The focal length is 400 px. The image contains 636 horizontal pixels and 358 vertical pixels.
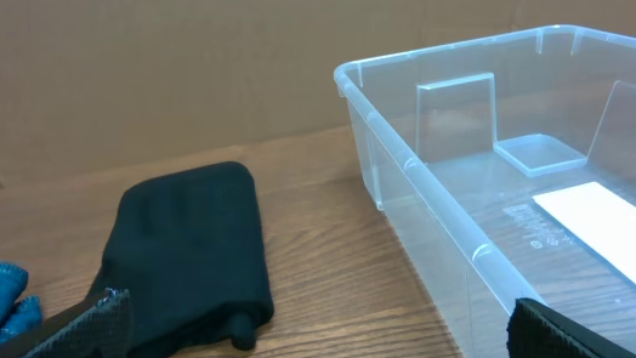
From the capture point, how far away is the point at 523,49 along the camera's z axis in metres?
0.43

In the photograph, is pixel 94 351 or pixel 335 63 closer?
pixel 94 351

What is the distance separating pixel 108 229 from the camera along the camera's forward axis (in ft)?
1.49

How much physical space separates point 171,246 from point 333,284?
0.14m

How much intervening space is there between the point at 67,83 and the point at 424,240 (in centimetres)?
52.1

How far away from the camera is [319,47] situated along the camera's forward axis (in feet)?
1.84

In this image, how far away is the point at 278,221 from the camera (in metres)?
0.42

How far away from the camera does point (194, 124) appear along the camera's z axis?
591 millimetres

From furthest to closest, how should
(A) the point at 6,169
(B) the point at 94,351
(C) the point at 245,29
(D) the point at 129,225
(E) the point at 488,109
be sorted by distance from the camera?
(A) the point at 6,169
(C) the point at 245,29
(E) the point at 488,109
(D) the point at 129,225
(B) the point at 94,351

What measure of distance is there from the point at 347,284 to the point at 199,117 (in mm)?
372

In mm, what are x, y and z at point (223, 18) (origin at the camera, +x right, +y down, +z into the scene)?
(-126, -215, 524)

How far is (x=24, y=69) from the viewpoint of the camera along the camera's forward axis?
517 millimetres

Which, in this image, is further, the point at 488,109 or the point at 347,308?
the point at 488,109

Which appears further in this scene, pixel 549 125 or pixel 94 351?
pixel 549 125

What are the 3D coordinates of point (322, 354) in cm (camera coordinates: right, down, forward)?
(0.3, 12.3, 27.7)

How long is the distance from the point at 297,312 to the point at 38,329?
0.842 feet

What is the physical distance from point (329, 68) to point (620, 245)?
41.1 cm

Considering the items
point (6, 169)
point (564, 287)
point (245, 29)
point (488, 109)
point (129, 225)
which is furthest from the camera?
point (6, 169)

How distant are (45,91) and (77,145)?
8.4 cm

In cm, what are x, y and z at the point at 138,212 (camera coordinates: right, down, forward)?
(-17.7, 3.4, 38.9)

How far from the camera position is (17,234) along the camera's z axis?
18.66 inches

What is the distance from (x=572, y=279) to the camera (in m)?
0.30

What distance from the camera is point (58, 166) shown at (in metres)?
0.59
